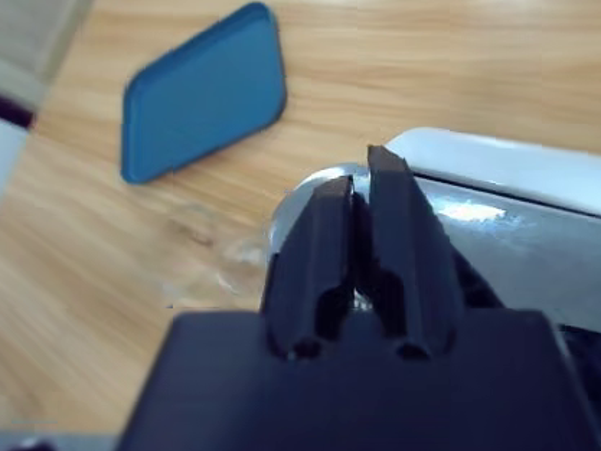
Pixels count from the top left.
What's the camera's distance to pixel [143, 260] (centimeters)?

49.7 cm

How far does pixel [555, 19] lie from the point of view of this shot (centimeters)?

30.5 cm

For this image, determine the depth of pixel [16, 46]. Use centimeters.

93.9 cm

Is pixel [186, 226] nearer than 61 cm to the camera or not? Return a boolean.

true

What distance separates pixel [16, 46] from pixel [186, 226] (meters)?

0.741 m

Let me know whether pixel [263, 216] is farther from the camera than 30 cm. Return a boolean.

true

